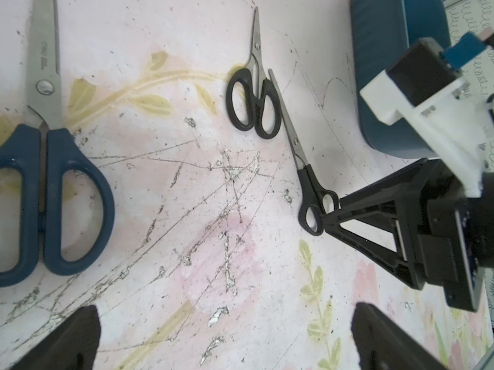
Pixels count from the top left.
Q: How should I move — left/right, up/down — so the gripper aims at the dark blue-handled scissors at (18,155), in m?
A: 0.098 meters to the left / 0.036 meters up
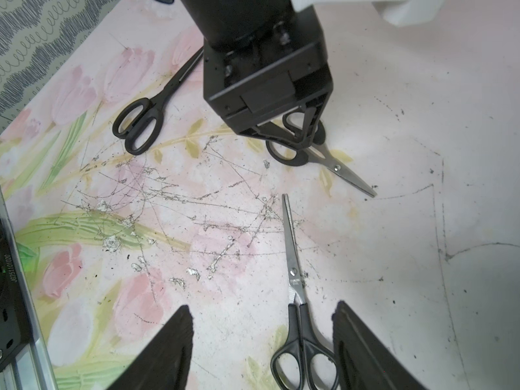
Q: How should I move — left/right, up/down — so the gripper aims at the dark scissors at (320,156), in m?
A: 0.058 meters to the right / 0.020 meters up
